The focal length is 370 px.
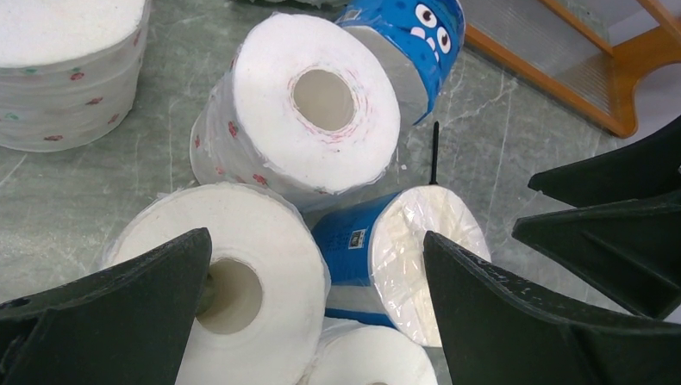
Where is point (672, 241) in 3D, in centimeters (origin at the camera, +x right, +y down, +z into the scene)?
(16.7, 2.5, 18.9)

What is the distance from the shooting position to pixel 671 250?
7.48 inches

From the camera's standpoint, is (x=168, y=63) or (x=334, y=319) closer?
(x=334, y=319)

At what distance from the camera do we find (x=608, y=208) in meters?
0.20

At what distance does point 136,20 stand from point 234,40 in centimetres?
16.3

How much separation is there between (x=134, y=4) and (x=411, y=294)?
216 mm

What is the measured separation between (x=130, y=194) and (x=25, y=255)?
0.223 feet

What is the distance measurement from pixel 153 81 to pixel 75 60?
0.13 meters

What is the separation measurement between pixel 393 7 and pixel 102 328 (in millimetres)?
288

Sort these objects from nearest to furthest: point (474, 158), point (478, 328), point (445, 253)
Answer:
point (478, 328)
point (445, 253)
point (474, 158)

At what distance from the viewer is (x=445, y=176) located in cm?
43.0

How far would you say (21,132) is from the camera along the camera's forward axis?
19.7 cm

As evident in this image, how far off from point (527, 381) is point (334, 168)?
15.0 centimetres

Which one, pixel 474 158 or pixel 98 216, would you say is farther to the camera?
pixel 474 158

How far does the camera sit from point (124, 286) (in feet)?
0.28

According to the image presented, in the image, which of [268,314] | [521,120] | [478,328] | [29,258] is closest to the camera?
[478,328]

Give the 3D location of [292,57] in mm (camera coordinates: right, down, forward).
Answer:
(-27, -76, 208)

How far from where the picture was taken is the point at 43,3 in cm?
14.8

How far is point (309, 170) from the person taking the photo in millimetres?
199

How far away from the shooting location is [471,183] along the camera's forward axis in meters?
0.45

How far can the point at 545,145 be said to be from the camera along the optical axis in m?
0.57

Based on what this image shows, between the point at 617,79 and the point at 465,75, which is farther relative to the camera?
the point at 617,79

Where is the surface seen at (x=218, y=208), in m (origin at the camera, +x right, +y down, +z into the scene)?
(-0.060, 0.008, 0.182)
